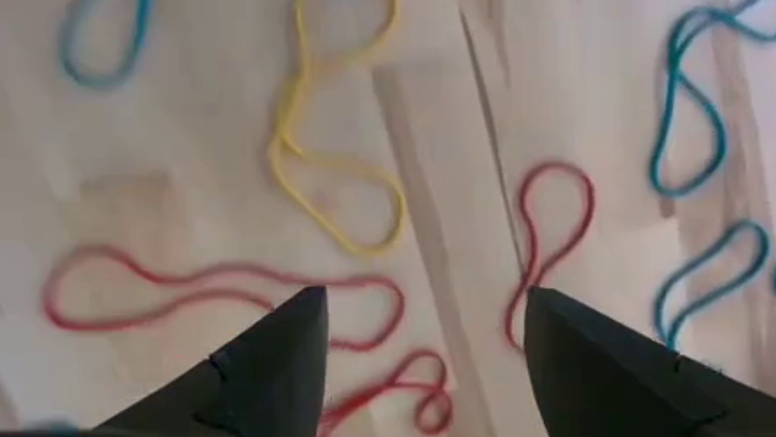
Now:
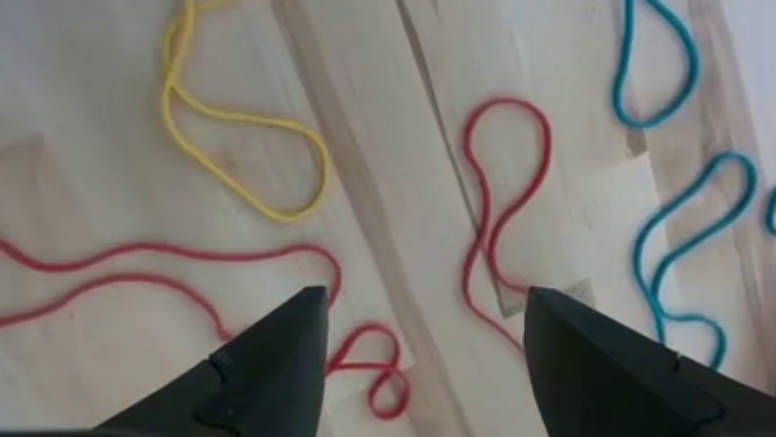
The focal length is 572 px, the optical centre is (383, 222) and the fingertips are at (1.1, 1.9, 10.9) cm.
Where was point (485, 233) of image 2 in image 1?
[530, 278]
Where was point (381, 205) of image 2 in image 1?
[445, 248]
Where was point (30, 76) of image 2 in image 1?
[167, 120]
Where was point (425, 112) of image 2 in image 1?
[490, 171]
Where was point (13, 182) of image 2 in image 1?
[141, 207]
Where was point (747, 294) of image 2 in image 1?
[752, 349]
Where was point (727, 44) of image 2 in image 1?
[752, 128]
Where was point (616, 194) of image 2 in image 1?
[645, 251]
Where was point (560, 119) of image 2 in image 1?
[603, 184]
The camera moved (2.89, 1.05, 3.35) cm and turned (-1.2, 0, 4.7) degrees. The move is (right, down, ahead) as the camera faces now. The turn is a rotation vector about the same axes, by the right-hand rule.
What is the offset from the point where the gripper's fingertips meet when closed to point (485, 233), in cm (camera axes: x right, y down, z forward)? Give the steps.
In image 1: (530, 278)
Lens distortion: small
Without the rotation = (530, 278) rotated by (1.2, 0, -4.7) degrees = (533, 254)
Shift in x = 533 − 485 = 48 px
Pixels from centre = 533 − 383 = 150 px
Depth = (focal length × move right − pixels from centre × move ahead) / shift = (572 × 2.89 − 150 × 3.35) / 48 = (1653.08 − 502.5) / 48 = 1150.58 / 48 = 24.0 cm
Right of the camera = (x − centre x) × depth / focal length = (485 − 383) × 24.0 / 572 = 4.3 cm
Down from the camera = (y − centre y) × depth / focal length = (233 − 222) × 24.0 / 572 = 0.5 cm
From the fingertips = (right, down, depth) − fingertips = (4.3, 0.5, 24.0) − (1.1, 1.9, 10.9) = (3.2, -1.4, 13.1) cm
Is that point where the fingertips would close? no
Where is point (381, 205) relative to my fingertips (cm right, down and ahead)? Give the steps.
In image 1: (445, 248)
Lens distortion: small
Without the rotation = (445, 248) rotated by (1.2, 0, -4.7) degrees = (446, 231)
Shift in x = 446 − 381 = 65 px
Pixels from centre = 446 − 383 = 63 px
Depth = (focal length × move right − pixels from centre × move ahead) / shift = (572 × 2.89 − 63 × 3.35) / 65 = (1653.08 − 211.05) / 65 = 1442.03 / 65 = 22.2 cm
Right of the camera = (x − centre x) × depth / focal length = (381 − 383) × 22.2 / 572 = -0.1 cm
Down from the camera = (y − centre y) × depth / focal length = (205 − 222) × 22.2 / 572 = -0.7 cm
From the fingertips = (right, down, depth) − fingertips = (-0.1, -0.7, 22.2) − (1.1, 1.9, 10.9) = (-1.2, -2.6, 11.3) cm
Is that point where the fingertips would close? no
